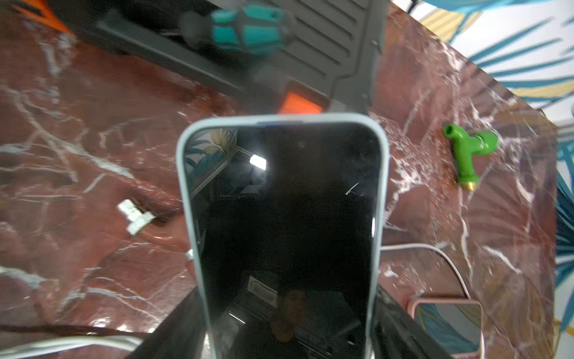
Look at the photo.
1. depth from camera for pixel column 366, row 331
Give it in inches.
3.4 inches.
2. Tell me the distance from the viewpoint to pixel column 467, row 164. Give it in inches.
The depth is 13.2 inches.
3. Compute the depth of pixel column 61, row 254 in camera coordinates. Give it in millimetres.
The depth is 175 millimetres.
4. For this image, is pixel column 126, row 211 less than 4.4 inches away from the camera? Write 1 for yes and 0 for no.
0
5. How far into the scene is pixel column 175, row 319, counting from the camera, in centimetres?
Looks like 7.1 centimetres.
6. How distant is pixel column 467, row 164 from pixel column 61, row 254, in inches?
Around 20.9 inches.
